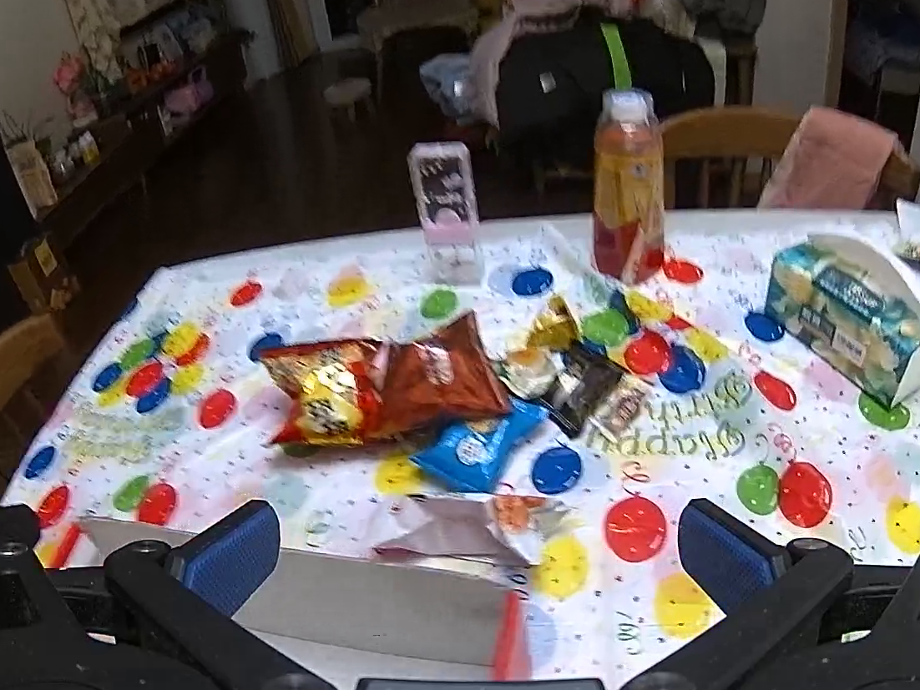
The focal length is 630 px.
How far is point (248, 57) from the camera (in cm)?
410.9
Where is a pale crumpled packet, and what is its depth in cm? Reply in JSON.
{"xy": [479, 527], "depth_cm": 38.2}
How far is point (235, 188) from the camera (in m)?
2.703
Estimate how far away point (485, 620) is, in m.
0.306
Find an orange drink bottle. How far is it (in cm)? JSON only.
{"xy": [627, 185], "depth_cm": 53.9}
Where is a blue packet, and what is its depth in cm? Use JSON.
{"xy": [479, 448], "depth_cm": 44.6}
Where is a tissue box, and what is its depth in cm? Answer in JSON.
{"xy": [855, 319], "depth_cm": 44.4}
